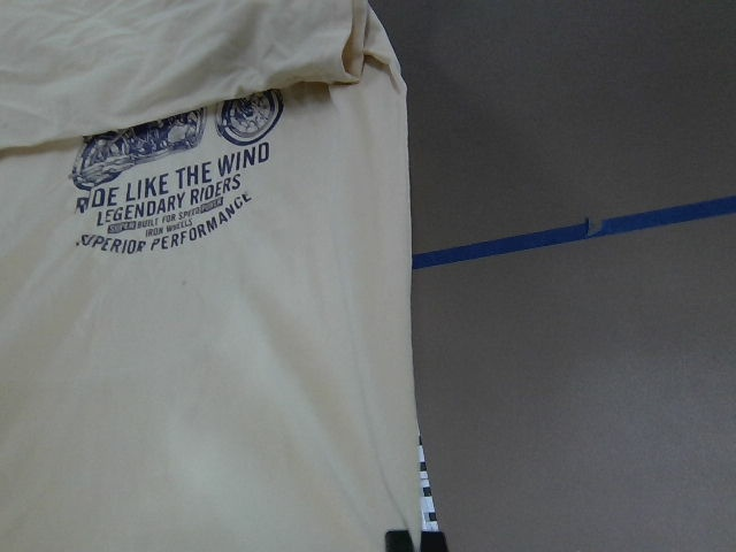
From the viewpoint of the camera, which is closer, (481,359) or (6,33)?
(481,359)

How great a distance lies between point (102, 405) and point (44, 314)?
7.7 cm

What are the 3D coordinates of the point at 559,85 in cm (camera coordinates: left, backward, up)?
(-11.9, -33.3, 11.8)

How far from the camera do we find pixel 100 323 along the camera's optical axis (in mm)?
327

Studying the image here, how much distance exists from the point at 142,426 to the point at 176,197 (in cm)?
13.9

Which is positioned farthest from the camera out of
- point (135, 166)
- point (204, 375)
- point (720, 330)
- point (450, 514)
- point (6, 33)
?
point (6, 33)

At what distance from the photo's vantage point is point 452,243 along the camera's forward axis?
0.360 meters

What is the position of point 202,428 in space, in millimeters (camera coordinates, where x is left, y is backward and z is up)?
(89, -284, -82)

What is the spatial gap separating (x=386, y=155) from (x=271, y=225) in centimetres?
7.8

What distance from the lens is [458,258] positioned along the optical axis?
14.08 inches

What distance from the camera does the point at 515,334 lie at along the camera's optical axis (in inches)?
13.88

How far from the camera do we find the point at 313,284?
286 mm

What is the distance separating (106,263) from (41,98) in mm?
145

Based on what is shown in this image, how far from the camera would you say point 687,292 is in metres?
0.325

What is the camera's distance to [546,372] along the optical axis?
349 mm

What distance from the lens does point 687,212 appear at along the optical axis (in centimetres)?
32.3

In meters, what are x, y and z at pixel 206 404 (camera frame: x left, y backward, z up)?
(0.088, -0.288, -0.070)

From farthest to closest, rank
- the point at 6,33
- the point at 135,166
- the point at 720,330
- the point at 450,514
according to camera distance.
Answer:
the point at 6,33
the point at 450,514
the point at 135,166
the point at 720,330

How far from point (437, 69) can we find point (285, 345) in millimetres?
205

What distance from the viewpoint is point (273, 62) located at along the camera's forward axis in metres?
0.322

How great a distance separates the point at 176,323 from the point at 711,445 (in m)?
0.331

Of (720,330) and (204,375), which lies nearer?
(204,375)

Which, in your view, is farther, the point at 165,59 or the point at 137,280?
the point at 165,59
